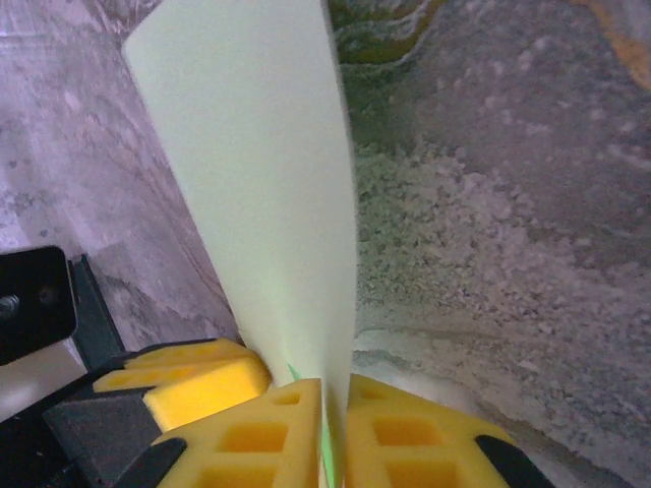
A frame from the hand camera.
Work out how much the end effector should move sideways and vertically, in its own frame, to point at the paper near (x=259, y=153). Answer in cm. left 1.9 / up 4.8
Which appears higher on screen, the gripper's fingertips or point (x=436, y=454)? the gripper's fingertips
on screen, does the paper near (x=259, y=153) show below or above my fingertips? above
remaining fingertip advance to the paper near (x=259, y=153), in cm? 4.1
